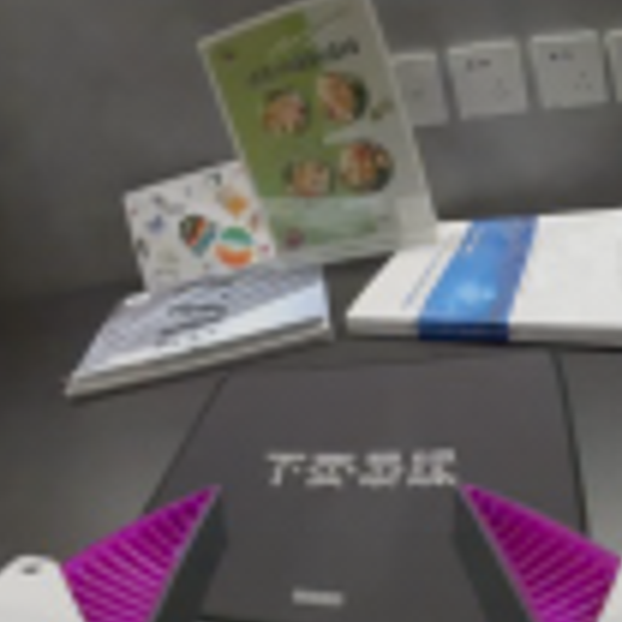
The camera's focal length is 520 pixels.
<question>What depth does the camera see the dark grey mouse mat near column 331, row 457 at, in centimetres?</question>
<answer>approximately 35.9 centimetres</answer>
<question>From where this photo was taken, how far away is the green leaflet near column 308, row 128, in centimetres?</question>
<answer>approximately 57.8 centimetres</answer>
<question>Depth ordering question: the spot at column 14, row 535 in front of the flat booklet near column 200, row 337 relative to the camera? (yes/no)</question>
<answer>yes</answer>
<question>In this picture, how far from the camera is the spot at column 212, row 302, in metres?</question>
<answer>approximately 0.641 metres</answer>
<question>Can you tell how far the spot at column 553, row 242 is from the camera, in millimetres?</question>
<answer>approximately 506 millimetres</answer>
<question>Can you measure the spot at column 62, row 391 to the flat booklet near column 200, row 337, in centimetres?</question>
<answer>approximately 17.8 centimetres</answer>
